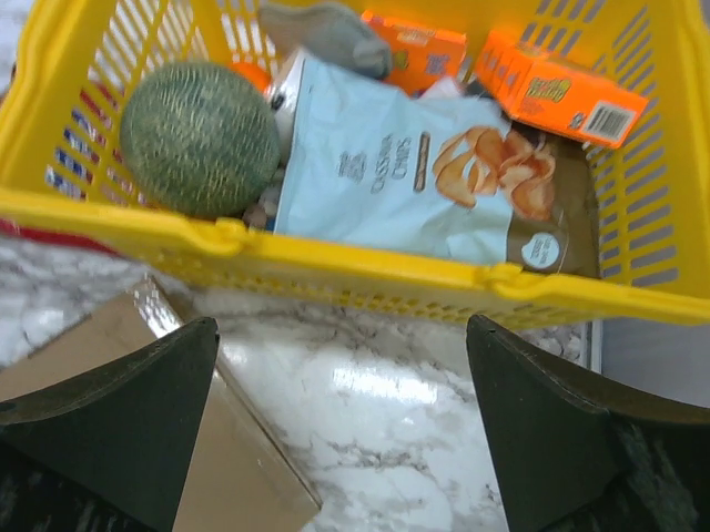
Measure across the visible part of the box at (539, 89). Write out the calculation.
True size ≈ 16.0 cm
Edges: (476, 62), (631, 128)
Size in the image = √((631 - 476)² + (128 - 62)²) = 168 px
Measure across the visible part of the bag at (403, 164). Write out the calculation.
True size ≈ 26.2 cm
Edges: (293, 145), (594, 197)
Size in the image = √((594 - 293)² + (197 - 145)²) = 305 px
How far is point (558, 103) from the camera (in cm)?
34.7
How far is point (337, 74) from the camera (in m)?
0.39
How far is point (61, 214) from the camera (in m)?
0.23
